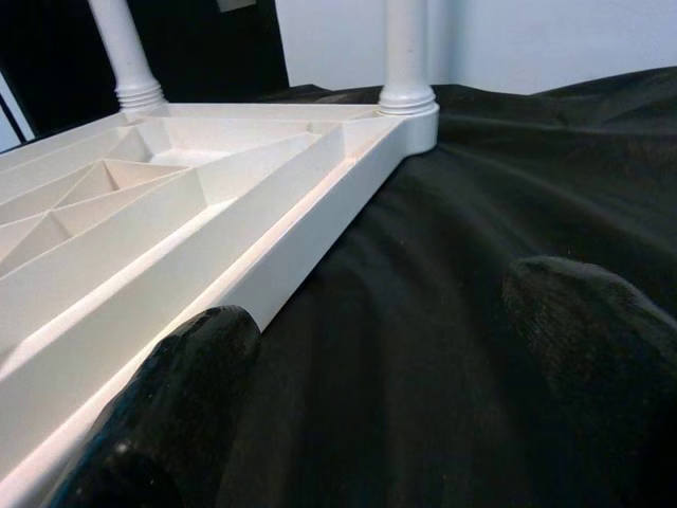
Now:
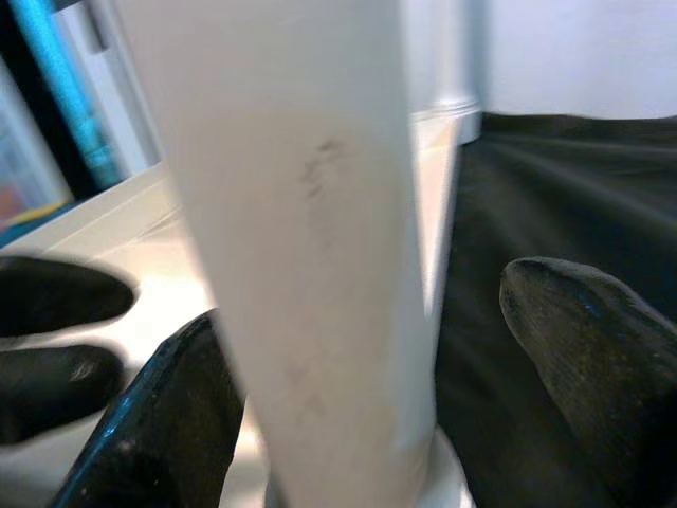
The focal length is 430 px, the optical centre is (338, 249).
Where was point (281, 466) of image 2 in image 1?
out of view
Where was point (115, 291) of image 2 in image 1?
out of view
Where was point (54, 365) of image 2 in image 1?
out of view
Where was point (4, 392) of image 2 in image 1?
out of view
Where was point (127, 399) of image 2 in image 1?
on the gripper
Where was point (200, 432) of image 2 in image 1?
on the gripper
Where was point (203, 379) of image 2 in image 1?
on the gripper
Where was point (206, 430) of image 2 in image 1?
on the gripper
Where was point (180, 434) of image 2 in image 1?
on the gripper
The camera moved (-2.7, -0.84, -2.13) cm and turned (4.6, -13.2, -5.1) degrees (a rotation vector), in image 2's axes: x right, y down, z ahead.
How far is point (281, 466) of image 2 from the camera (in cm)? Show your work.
Same point in image 1: out of view, so can't triangulate
Estimated depth ≈ 7.2 cm
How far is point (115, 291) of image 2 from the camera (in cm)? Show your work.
Same point in image 1: out of view, so can't triangulate
Estimated depth ≈ 14.1 cm
